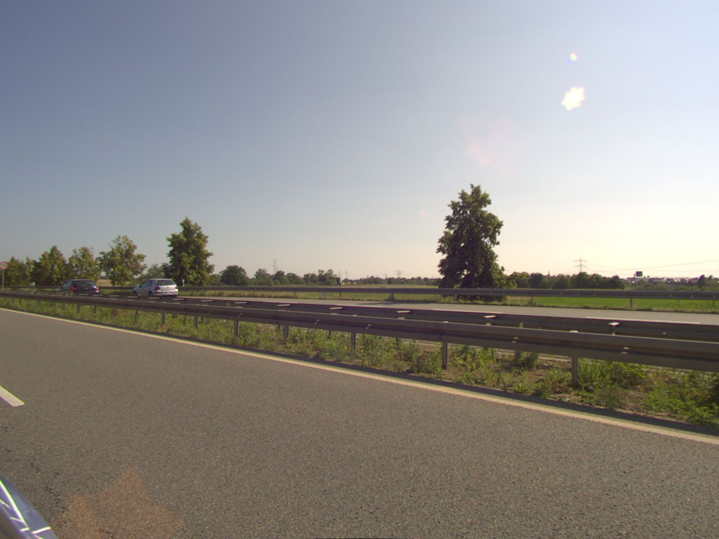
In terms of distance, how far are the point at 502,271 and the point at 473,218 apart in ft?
11.2

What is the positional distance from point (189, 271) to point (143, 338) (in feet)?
116

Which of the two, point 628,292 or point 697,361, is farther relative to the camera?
point 628,292

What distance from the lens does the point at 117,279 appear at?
52641mm

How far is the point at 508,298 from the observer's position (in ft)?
84.1

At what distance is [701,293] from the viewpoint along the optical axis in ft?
54.4

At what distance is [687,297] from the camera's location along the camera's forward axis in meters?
16.8

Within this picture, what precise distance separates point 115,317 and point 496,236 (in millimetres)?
20037

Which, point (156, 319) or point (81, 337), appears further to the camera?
point (156, 319)

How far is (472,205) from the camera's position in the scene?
2609 centimetres

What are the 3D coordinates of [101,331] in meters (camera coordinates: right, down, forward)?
(-7.21, 1.70, 12.61)

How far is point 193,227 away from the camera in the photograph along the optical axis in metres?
45.3

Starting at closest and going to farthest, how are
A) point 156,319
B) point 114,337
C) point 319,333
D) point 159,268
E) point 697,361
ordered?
point 697,361
point 319,333
point 114,337
point 156,319
point 159,268

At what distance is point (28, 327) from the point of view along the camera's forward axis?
1421 centimetres

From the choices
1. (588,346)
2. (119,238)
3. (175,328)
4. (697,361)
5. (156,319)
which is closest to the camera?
(697,361)

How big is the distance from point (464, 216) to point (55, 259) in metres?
72.9

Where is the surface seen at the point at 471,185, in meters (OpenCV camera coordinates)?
(6.82, -4.95, 27.22)

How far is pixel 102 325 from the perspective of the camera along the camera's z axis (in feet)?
47.1

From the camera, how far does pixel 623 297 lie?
18166 millimetres

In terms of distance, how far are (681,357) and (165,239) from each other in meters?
46.6

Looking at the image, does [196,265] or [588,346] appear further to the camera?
[196,265]

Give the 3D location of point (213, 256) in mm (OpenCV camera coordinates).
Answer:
(-14758, -1259, 45415)

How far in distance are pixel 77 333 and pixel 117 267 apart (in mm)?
45295
